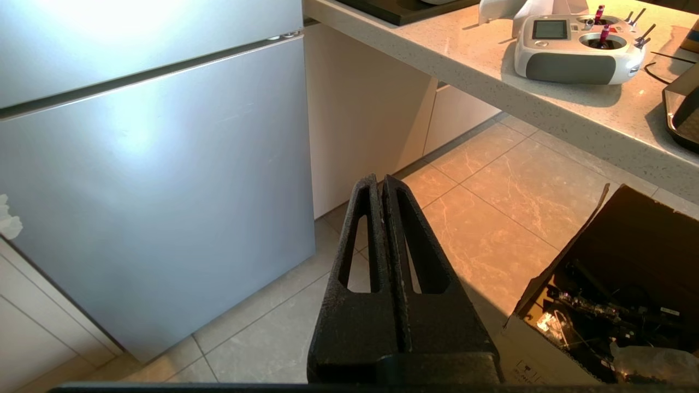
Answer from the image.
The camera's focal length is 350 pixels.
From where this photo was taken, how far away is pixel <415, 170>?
1548 mm, roughly.

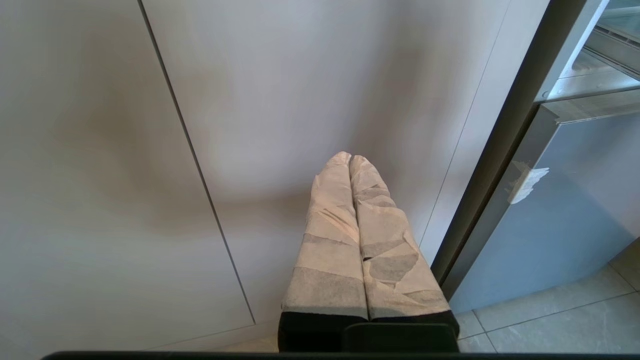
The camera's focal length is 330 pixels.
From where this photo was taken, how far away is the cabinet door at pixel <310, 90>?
452 mm, roughly.

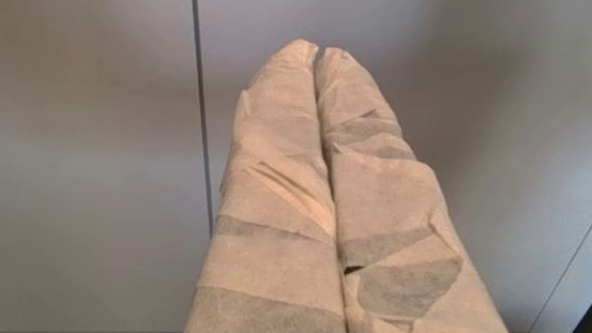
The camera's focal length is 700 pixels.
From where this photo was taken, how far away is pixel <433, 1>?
588 mm, roughly.

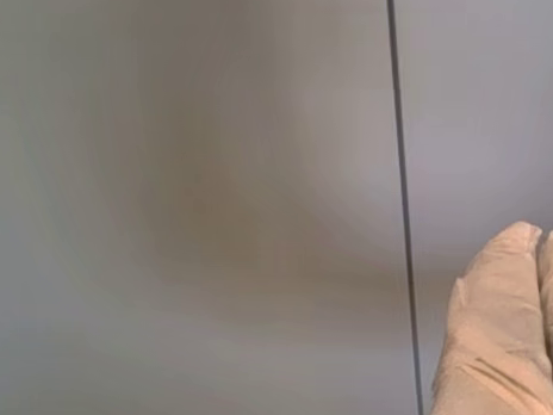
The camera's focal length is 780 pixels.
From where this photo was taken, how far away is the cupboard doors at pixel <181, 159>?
597 mm, roughly.

